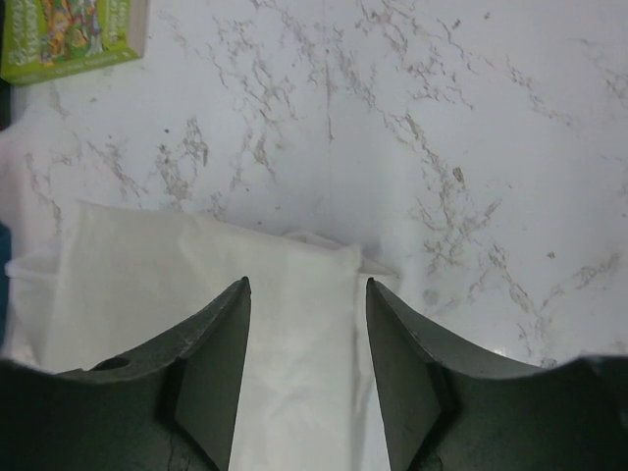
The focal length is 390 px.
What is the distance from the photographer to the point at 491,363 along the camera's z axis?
0.073 metres

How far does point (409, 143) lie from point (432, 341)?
0.284 m

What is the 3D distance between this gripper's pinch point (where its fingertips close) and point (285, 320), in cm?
17.4

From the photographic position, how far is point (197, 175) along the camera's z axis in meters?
0.401

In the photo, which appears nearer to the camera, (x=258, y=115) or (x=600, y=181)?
(x=600, y=181)

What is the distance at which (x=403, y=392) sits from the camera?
90 millimetres

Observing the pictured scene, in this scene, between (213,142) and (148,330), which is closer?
(148,330)

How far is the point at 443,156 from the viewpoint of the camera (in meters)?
0.332

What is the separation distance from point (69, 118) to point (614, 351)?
0.600 meters

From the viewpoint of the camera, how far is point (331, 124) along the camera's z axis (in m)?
0.368

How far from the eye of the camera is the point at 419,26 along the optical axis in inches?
14.20

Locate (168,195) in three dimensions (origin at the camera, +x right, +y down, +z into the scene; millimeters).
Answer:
(-153, -43, 407)

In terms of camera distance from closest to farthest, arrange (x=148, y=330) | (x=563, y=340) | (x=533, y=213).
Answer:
(x=563, y=340), (x=533, y=213), (x=148, y=330)

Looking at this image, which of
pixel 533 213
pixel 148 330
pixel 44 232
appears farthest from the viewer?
pixel 44 232

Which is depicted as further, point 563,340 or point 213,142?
point 213,142

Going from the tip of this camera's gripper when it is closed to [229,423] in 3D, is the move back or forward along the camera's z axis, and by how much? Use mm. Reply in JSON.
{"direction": "back", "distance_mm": 38}

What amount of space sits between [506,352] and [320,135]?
0.807 ft

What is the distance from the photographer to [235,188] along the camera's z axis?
385mm

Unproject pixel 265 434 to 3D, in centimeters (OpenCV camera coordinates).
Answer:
(-3.8, 15.9, 30.7)

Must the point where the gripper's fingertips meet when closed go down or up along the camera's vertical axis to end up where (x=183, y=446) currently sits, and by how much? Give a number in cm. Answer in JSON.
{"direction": "down", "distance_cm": 2.0}

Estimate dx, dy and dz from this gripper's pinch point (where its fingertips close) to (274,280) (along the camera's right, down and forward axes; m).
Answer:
(-0.030, 0.016, 0.170)

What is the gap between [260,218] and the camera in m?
0.371

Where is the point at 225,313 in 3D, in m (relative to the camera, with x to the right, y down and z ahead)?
(-0.025, 0.022, 0.108)

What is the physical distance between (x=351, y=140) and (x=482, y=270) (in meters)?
0.162

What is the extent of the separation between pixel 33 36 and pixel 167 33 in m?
0.182

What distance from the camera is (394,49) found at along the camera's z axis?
36.3 centimetres

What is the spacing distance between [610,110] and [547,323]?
177 mm
